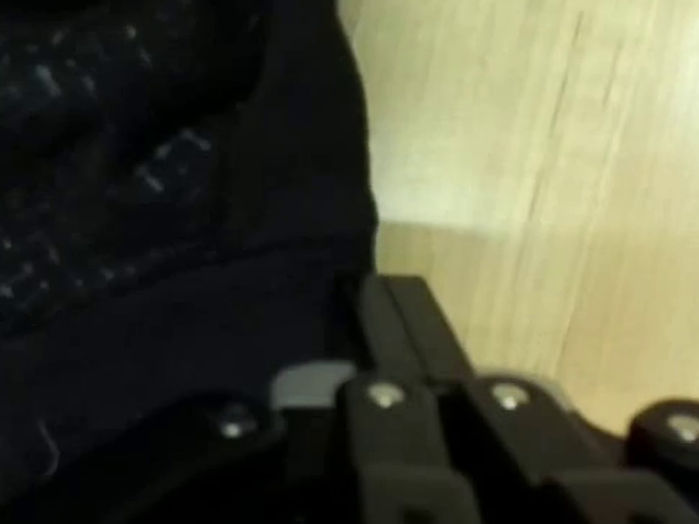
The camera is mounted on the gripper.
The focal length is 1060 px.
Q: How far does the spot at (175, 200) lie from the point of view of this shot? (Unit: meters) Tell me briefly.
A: 0.172 m, roughly.
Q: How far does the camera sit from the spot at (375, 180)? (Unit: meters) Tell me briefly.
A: About 0.197 m.
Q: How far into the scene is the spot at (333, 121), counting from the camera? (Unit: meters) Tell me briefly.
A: Estimated at 0.180 m.
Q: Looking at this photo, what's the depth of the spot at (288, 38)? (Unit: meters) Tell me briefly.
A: Approximately 0.173 m.
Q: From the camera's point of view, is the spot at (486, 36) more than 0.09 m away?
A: yes
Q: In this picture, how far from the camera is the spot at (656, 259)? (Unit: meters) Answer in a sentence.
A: The depth is 0.208 m.
